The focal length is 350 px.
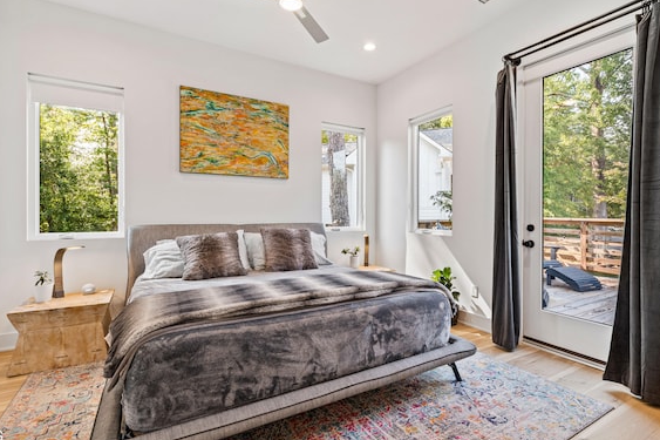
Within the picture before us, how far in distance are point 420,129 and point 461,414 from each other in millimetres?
3304

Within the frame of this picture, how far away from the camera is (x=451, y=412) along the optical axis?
211 cm

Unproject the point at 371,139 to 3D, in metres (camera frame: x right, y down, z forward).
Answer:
(0.59, -1.16, 5.01)

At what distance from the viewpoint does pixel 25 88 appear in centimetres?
311

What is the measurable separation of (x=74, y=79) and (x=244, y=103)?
1550 mm

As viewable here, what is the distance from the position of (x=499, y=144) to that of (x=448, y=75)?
1199 millimetres

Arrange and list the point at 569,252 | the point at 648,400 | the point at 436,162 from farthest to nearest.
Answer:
the point at 436,162 > the point at 569,252 > the point at 648,400

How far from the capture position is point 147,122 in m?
3.57

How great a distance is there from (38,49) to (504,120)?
13.6 feet

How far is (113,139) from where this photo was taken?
3524mm

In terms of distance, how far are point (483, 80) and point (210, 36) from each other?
284 centimetres

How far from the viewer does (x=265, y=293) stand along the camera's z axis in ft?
6.92

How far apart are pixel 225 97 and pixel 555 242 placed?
354 cm

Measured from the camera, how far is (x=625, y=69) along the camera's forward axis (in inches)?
96.6

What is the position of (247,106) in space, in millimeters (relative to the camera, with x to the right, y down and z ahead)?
(-929, -1297, 4022)

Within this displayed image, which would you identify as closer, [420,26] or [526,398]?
[526,398]

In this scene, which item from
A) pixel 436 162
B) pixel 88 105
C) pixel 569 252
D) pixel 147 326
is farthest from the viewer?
pixel 436 162

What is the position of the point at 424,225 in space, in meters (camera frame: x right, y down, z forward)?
(1.19, 0.07, 4.40)

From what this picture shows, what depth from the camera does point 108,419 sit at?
1612 millimetres

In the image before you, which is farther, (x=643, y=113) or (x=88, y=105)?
(x=88, y=105)

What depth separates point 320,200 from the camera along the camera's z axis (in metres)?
4.58

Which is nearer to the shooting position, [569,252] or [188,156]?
[569,252]

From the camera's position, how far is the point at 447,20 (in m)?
3.30
